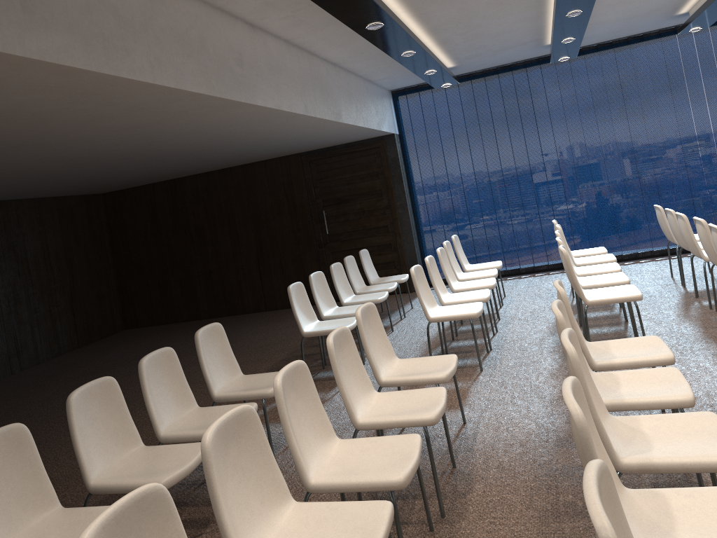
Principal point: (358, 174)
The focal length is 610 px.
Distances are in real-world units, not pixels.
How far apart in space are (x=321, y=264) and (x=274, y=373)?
5.49 m

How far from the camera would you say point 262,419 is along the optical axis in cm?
486

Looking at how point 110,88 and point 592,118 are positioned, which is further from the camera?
point 592,118

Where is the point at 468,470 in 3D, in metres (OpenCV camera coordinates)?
(0.61, 1.64, 3.40)

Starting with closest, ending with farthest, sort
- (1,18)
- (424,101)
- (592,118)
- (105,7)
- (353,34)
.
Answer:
1. (1,18)
2. (105,7)
3. (353,34)
4. (592,118)
5. (424,101)

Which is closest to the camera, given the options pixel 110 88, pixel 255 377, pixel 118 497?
pixel 110 88

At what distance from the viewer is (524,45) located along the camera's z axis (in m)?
7.98

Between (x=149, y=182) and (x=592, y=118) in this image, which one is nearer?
(x=592, y=118)

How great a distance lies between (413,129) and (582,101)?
2.52 meters

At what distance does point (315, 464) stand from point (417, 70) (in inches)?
204

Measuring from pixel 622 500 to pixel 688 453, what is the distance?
0.42m

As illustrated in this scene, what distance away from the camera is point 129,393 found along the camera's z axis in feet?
21.0

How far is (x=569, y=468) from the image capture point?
3.23 meters

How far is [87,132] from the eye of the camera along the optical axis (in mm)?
4780

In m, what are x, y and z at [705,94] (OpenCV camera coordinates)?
(4.85, -1.11, 8.58)

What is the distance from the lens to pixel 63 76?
10.2ft

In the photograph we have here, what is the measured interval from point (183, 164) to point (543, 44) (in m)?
5.16

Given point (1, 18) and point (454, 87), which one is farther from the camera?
point (454, 87)

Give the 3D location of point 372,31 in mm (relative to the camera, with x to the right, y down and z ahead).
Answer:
(113, -1179, 5062)

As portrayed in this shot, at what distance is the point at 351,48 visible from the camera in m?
6.51

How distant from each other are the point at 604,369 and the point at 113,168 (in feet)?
19.9

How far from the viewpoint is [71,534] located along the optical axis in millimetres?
2502

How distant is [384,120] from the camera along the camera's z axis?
29.4 feet
